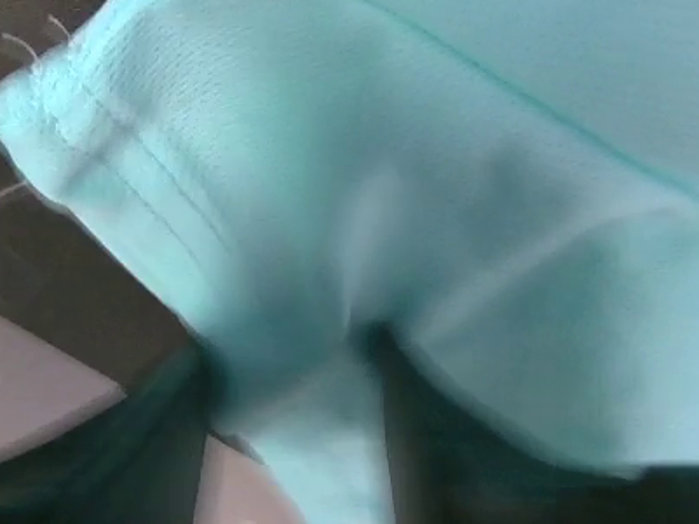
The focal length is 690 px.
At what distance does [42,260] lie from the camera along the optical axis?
13.7 cm

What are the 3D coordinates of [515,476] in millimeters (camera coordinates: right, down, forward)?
(17, 22, 71)

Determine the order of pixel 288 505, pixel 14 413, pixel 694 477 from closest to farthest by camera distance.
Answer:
pixel 694 477, pixel 14 413, pixel 288 505

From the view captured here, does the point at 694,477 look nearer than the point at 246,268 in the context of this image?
Yes

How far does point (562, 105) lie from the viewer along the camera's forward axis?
0.107 meters

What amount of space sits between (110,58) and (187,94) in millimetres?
12

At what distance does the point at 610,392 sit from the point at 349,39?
0.096 metres

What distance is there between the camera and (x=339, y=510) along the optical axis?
180mm

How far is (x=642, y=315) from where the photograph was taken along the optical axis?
135 millimetres

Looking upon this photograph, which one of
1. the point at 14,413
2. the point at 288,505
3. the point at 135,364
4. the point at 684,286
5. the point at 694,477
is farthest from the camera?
the point at 288,505

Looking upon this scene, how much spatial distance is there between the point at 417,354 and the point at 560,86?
0.061 m

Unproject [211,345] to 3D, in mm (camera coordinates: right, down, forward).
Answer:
(-26, 16, 131)

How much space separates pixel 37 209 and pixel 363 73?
0.068 meters

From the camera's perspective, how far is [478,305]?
0.440 feet

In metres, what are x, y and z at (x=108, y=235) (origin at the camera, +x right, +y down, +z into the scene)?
(-0.042, -0.005, 0.118)

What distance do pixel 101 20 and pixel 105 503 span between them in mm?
68

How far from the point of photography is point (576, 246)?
12.4 cm

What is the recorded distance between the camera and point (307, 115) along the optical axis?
10.8 centimetres

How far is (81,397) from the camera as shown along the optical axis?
0.557 ft

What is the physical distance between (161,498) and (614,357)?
96 millimetres

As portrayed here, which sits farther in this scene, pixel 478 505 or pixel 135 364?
pixel 135 364

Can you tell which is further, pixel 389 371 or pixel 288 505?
pixel 288 505

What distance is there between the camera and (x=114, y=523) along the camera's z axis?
71 mm
